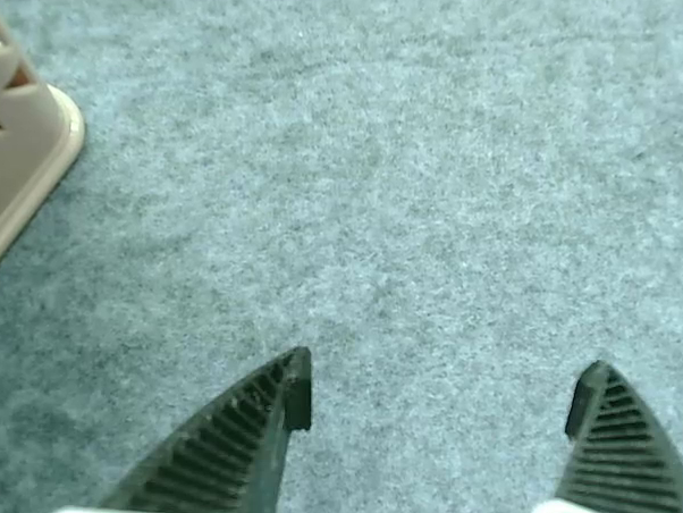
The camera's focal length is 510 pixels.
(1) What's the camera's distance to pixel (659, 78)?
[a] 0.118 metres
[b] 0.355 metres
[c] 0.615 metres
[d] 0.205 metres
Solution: [d] 0.205 metres
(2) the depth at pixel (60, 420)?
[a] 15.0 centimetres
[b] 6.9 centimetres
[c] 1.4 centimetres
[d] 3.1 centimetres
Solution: [a] 15.0 centimetres
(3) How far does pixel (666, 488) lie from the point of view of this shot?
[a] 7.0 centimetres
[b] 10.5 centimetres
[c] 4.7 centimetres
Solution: [a] 7.0 centimetres
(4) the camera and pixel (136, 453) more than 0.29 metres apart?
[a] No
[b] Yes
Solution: [a] No
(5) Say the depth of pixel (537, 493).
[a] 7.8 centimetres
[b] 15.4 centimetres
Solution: [b] 15.4 centimetres
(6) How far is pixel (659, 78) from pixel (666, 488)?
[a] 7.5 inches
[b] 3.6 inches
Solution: [a] 7.5 inches
